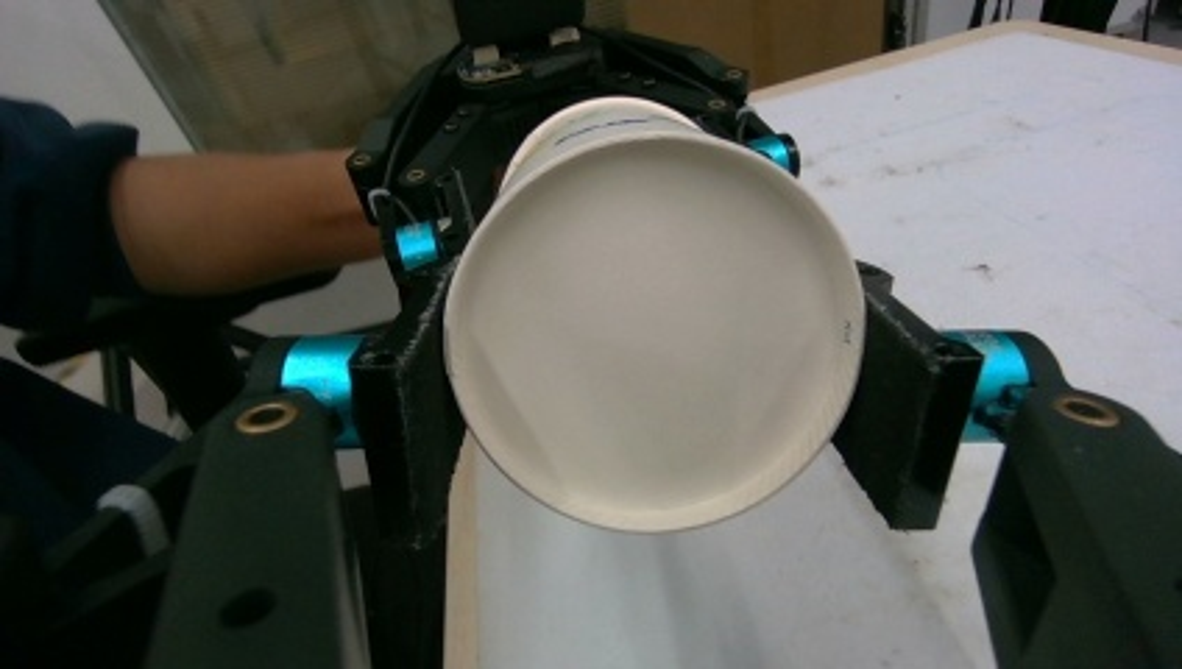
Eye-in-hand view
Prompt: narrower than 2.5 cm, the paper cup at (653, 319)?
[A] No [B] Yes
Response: A

